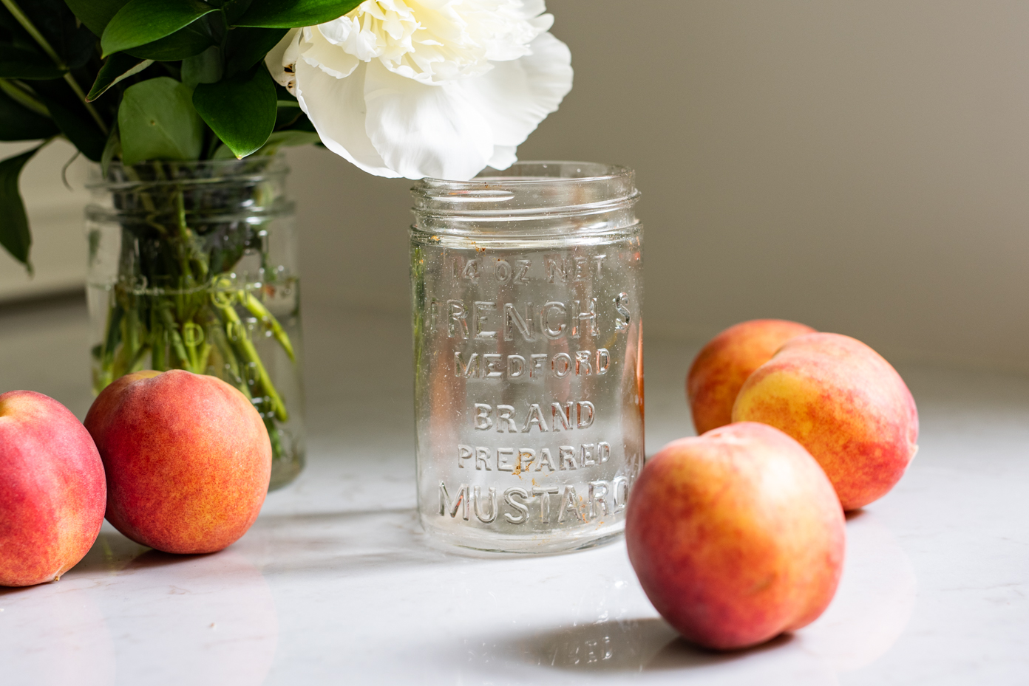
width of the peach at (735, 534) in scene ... 2.3 in.
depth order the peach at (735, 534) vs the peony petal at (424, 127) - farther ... The peony petal.
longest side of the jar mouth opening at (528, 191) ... 2.8 in.
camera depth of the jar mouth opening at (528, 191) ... 19.3 in.
